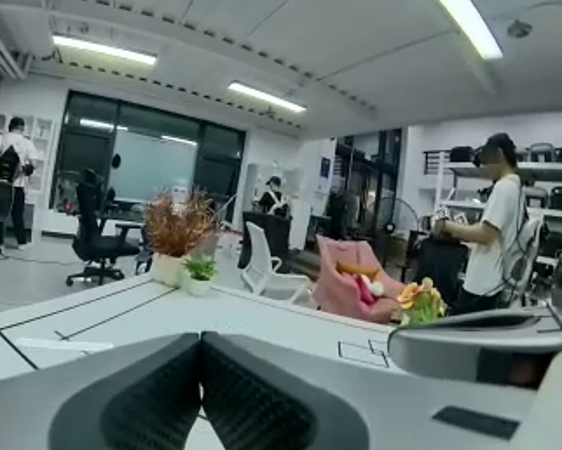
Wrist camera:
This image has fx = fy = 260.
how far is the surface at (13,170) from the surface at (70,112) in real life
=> 6.2 feet
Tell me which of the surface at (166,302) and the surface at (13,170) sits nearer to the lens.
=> the surface at (166,302)
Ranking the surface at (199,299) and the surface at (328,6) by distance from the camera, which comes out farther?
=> the surface at (328,6)
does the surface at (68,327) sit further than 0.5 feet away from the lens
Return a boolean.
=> true
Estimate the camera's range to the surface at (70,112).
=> 10.0 feet
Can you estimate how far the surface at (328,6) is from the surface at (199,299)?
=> 8.4 feet
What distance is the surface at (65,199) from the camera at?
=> 10.7 feet
